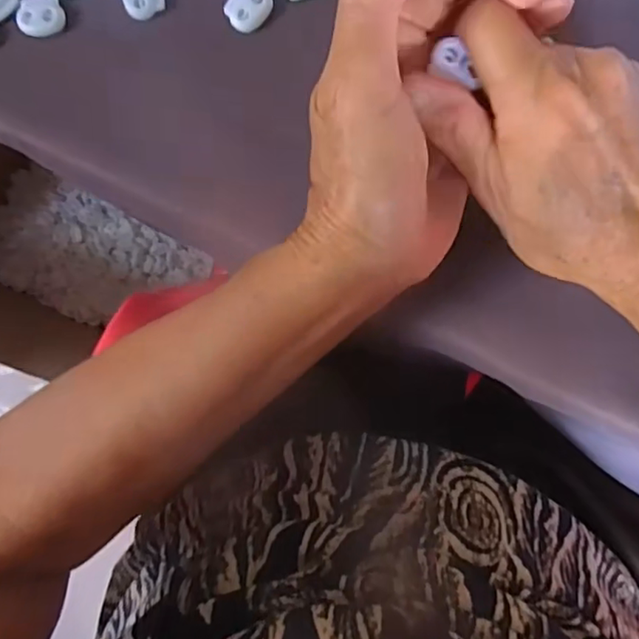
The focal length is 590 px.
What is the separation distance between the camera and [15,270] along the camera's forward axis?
759mm

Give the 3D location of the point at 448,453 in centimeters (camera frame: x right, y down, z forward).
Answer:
(6.9, 7.0, 31.4)

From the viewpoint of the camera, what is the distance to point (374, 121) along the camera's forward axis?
18.5 centimetres

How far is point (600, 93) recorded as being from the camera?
0.188 metres

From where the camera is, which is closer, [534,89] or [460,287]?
[534,89]

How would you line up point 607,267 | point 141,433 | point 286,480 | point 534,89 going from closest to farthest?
point 534,89, point 607,267, point 141,433, point 286,480

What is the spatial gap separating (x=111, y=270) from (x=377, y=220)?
612 millimetres

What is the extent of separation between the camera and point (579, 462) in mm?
353

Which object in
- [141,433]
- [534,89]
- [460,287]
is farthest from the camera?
[460,287]

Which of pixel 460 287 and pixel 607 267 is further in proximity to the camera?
pixel 460 287

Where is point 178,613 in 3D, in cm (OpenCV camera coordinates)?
(-6.3, 13.2, 28.4)

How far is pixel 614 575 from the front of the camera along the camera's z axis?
30.0 centimetres

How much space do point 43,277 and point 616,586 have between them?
689mm

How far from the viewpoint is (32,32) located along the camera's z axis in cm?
28.1

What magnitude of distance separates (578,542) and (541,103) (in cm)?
22.2

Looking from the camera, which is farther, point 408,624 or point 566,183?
point 408,624

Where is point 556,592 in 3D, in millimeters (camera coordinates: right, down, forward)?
(108, 122, 271)

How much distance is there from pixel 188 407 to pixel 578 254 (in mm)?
159

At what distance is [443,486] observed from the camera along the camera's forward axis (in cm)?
29.9

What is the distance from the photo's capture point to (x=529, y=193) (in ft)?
0.651

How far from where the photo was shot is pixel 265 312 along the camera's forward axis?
0.715 ft

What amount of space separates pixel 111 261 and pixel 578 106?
0.652 metres

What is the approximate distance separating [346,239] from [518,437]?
218 mm
